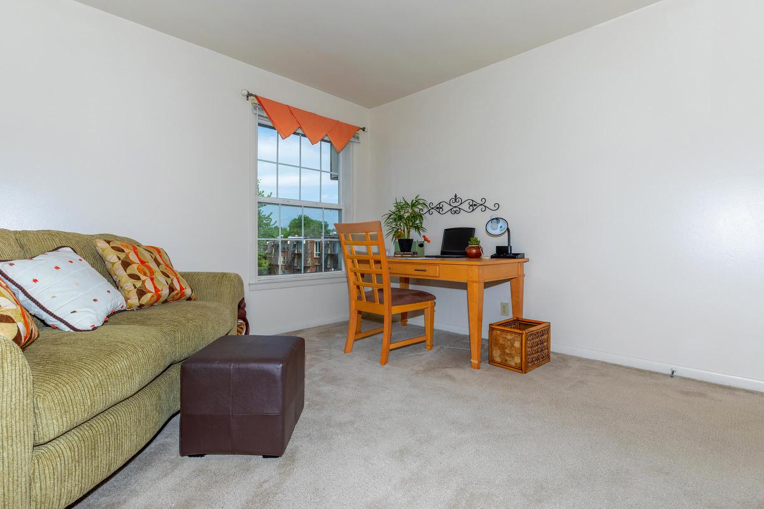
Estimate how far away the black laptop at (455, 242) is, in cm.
334.8
